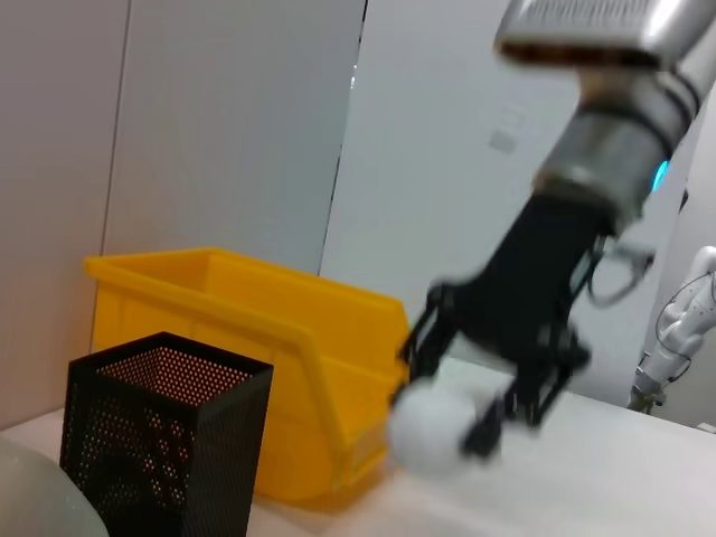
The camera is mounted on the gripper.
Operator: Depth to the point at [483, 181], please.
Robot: 80.4cm
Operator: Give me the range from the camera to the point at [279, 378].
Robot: 41.3cm
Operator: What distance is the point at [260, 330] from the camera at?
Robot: 40.9cm
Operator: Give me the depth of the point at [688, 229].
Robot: 215.0cm
